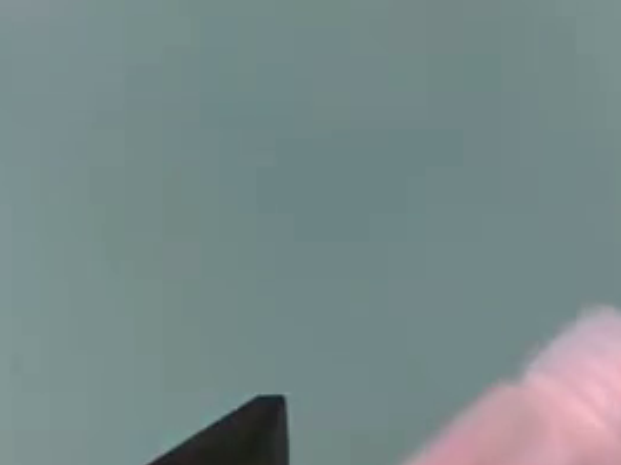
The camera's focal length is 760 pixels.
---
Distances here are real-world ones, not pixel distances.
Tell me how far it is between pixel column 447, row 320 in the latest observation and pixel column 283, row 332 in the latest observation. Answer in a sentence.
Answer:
I get 3.6 cm.
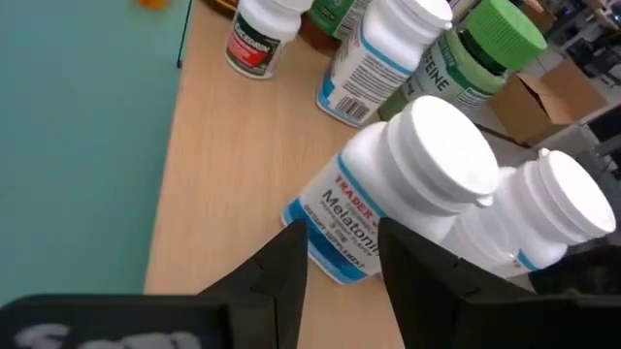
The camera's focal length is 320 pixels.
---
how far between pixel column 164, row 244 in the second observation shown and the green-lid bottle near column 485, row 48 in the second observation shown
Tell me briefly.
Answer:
About 19.0 cm apart.
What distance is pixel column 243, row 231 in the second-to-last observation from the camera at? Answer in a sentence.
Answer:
I'd say 18.3 cm.
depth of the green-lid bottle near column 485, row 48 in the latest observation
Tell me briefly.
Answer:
17.2 cm, roughly.
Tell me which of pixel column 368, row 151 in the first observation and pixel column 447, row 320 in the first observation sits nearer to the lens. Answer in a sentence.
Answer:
The closer one is pixel column 447, row 320 in the first observation.
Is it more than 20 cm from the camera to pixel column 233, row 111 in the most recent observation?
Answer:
no
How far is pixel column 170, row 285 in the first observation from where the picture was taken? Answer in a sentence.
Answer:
I'd say 18.1 cm.
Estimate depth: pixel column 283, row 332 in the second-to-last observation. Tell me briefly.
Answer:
Depth: 16.8 cm.
